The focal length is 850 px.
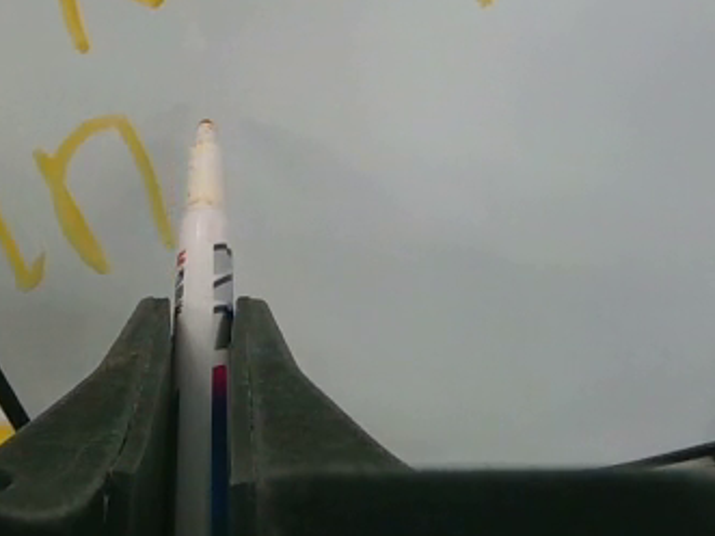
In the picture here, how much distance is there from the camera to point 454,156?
0.718 ft

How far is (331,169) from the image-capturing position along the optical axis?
215mm

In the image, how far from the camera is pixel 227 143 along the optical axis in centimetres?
20.4

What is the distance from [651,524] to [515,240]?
0.203m

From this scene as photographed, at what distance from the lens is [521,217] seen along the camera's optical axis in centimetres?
23.4

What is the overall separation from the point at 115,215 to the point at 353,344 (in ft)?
0.264

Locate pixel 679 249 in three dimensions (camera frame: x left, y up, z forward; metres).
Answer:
(-0.090, 0.006, 0.251)

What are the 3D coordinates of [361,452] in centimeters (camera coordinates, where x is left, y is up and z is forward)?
(0.0, -1.8, 8.8)

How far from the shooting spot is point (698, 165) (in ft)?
0.771

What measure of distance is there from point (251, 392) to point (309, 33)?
0.367 feet

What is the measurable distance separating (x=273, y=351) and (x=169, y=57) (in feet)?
0.310

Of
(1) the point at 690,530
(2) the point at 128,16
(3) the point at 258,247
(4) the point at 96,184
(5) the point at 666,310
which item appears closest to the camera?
(1) the point at 690,530

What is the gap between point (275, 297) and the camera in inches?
9.24

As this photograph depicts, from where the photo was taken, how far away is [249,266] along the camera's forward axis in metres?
0.227

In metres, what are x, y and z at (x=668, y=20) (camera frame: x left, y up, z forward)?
(-0.073, 0.059, 0.208)

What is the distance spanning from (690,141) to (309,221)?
0.330 ft

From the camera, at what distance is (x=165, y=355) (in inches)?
4.72

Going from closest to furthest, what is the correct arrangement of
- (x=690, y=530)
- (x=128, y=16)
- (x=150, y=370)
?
1. (x=690, y=530)
2. (x=150, y=370)
3. (x=128, y=16)

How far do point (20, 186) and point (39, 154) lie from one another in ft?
0.035

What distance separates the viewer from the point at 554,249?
0.798 feet

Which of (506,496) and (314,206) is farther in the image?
(314,206)

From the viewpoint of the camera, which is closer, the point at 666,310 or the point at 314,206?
the point at 314,206
